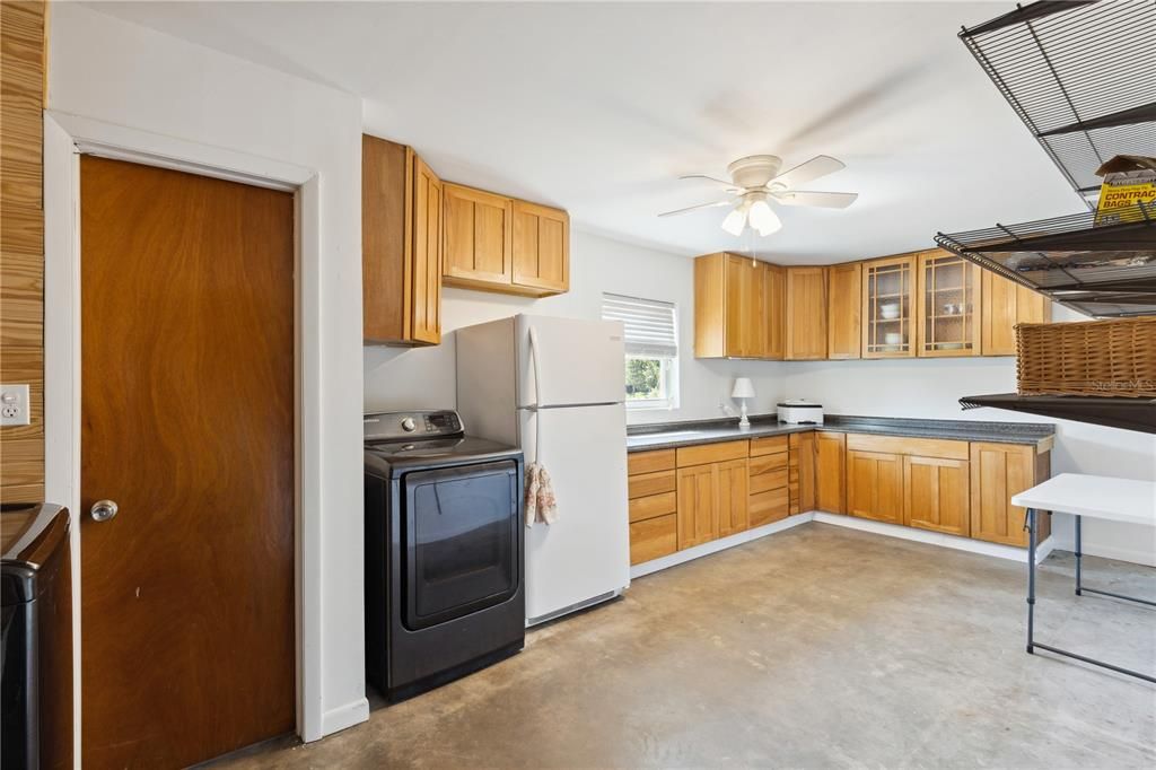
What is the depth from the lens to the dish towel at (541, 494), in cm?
289.6
